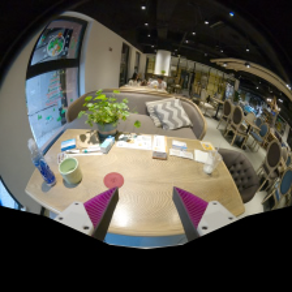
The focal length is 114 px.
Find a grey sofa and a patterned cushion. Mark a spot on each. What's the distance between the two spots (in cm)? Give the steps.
Grey sofa: at (135, 103), depth ≈ 160.1 cm
Patterned cushion: at (170, 112), depth ≈ 136.9 cm
Offset across the image ≈ 51.1 cm
Depth offset = 160.1 − 136.9 = 23.2 cm
Straight-line distance = √(offset across the image² + depth offset²) = √(51.1² + 23.2²) = 56.1 cm
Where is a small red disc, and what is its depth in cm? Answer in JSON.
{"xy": [113, 179], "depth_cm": 47.0}
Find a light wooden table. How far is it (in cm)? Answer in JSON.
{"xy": [150, 176], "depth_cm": 50.7}
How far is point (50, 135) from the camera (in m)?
1.11
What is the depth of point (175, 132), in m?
1.32
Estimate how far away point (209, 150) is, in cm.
72.7
